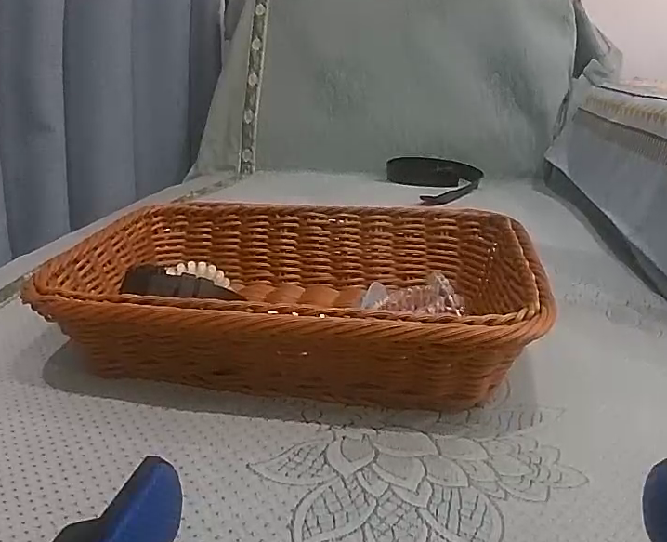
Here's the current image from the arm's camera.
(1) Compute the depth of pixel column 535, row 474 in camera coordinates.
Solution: 23.4 centimeters
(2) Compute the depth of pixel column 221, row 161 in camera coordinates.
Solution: 122.0 centimeters
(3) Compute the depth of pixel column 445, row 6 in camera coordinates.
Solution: 112.6 centimeters
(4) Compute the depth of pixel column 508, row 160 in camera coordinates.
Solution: 111.6 centimeters
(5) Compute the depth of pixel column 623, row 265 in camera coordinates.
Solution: 58.7 centimeters
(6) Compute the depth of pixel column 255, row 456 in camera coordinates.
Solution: 25.2 centimeters
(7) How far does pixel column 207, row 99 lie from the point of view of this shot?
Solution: 130.9 centimeters
